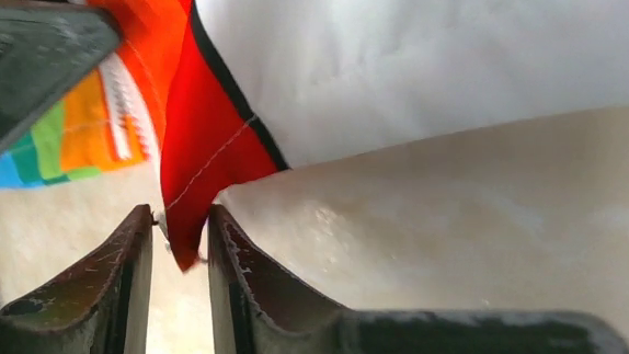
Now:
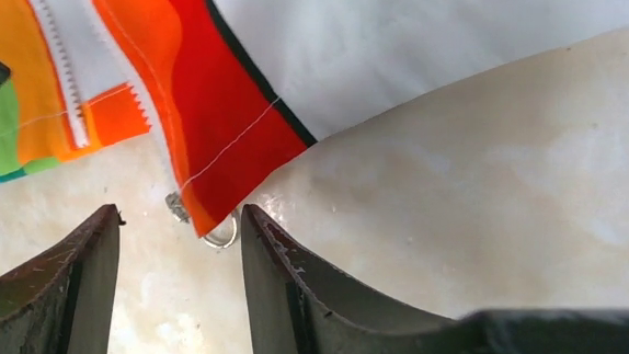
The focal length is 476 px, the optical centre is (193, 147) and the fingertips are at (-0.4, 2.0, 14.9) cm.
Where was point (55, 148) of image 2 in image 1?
[96, 157]
